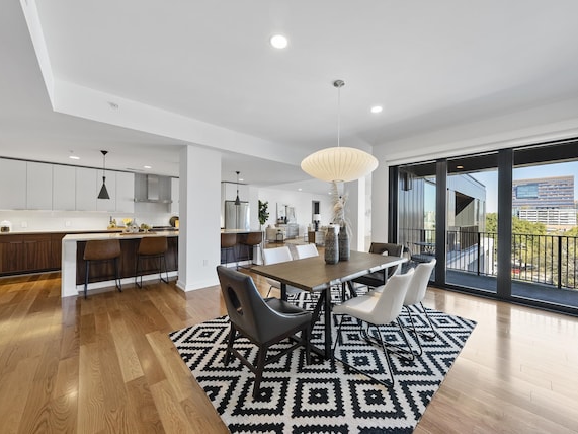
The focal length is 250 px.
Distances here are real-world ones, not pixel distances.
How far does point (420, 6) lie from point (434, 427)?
262 centimetres

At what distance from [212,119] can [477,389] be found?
4124 millimetres

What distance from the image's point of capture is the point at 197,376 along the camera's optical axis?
6.13 ft

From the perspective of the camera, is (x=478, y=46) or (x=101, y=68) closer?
(x=478, y=46)

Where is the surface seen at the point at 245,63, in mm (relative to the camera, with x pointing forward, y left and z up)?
(2325, 394, 1424)

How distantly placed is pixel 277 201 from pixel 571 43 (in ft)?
35.5

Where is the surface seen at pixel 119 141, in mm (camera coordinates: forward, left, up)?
(3812, 2483, 1118)

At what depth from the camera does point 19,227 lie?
548cm

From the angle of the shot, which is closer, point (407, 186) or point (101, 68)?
point (101, 68)

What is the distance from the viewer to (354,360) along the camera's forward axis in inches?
79.4

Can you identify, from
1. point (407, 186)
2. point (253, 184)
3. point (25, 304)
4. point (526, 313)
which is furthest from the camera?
point (253, 184)

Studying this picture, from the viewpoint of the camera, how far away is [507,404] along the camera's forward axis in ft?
4.94

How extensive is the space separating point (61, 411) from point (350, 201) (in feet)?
16.0

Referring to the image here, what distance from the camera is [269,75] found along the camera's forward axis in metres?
2.50

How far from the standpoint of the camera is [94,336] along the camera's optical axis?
2512mm

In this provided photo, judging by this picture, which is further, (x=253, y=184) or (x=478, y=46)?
(x=253, y=184)

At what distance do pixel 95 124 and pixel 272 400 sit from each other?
11.5 feet

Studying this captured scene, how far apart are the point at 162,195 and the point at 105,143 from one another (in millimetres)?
3143

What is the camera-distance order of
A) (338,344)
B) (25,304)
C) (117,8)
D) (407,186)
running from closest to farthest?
1. (117,8)
2. (338,344)
3. (25,304)
4. (407,186)

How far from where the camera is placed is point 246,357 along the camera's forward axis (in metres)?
2.07

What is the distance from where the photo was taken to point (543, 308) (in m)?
3.00

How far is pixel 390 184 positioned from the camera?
4523 millimetres

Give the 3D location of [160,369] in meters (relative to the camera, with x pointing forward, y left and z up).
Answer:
(1.97, 0.98, -1.17)
